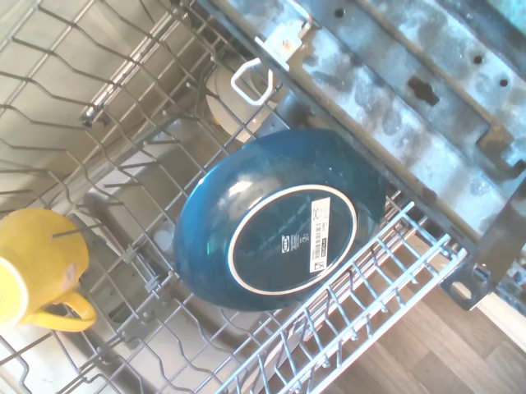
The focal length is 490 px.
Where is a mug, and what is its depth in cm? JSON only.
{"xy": [37, 271], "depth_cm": 48.3}
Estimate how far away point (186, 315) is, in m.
0.577
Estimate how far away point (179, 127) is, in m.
0.573
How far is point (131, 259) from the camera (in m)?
0.570
